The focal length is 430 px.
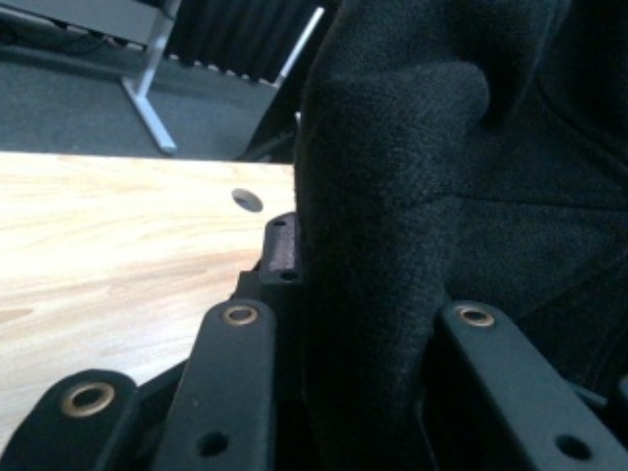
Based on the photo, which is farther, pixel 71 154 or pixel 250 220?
pixel 71 154

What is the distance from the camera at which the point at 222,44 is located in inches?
90.75

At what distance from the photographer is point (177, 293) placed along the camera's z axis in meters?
0.414

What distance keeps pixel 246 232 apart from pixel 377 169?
482 mm

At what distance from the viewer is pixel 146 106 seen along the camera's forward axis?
67.28 inches

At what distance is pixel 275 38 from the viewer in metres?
2.449

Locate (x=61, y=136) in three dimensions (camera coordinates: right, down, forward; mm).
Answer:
(-838, -330, 1367)

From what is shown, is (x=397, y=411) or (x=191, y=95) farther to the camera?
(x=191, y=95)

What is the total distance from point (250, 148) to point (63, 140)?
72.2 centimetres

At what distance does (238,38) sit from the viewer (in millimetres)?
2328

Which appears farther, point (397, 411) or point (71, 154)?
point (71, 154)

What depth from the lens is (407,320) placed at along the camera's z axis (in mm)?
73

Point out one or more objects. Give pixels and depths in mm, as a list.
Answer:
- dark cloth (426,197): 77 mm

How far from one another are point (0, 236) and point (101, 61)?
5.942 feet

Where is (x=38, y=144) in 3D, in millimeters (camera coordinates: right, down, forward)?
(-862, -285, 1280)

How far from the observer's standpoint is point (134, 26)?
5.249 feet

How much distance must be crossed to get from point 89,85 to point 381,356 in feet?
6.346

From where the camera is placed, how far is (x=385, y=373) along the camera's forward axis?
0.238ft
